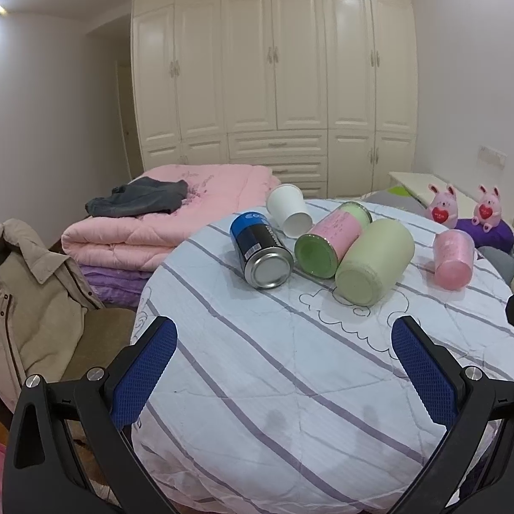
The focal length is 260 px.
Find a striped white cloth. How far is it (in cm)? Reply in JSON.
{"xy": [284, 402], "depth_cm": 19.4}
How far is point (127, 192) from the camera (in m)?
1.038
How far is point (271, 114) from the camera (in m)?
1.845
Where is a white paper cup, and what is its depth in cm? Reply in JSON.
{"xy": [287, 208], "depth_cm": 43.2}
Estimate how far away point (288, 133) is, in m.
1.922
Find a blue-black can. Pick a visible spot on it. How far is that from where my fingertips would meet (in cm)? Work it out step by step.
Where the fingertips would meet: pixel (282, 310), depth ≈ 13.1 cm
Blue-black can: pixel (266, 261), depth ≈ 30.9 cm
Forward = object depth - fingertip depth = 30.9 - 13.1 = 17.8 cm
Right of the fingertips ≈ -2.0 cm
Down from the fingertips ≈ -1.3 cm
Straight-line distance = sqrt(forward^2 + right^2 + down^2) = sqrt(17.8^2 + (-2.0)^2 + (-1.3)^2) = 18.0 cm
